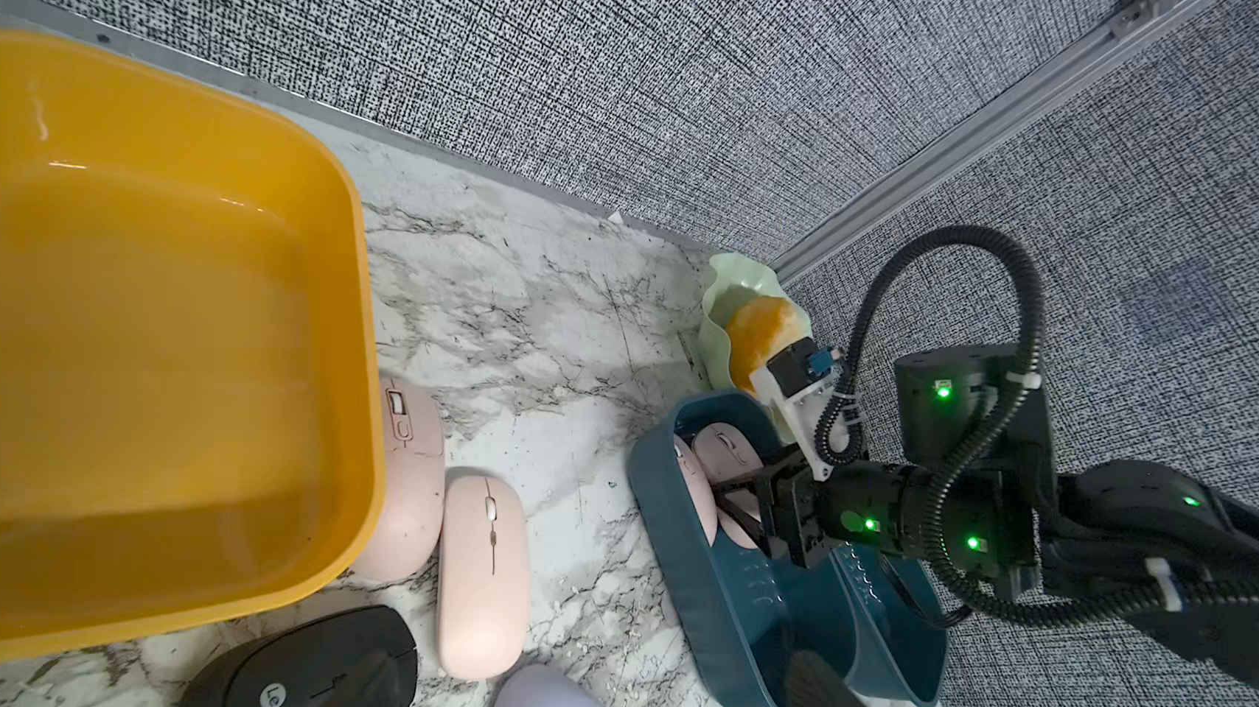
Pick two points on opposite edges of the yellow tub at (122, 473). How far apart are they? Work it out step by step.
Physical size ≈ 23.7 cm
Edge pixels: (121, 58), (121, 638)
Apparent size = 638 - 58 = 580 px
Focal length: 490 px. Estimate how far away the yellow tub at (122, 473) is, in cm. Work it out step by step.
Depth = focal length * physical size / apparent size = 490 * 23.7 / 580 = 20.0 cm
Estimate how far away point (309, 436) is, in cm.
27.2
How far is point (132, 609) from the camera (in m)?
0.206
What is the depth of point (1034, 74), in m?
0.569
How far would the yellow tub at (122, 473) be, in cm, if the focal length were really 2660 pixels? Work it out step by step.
Depth = focal length * physical size / apparent size = 2660 * 23.7 / 580 = 108.7 cm
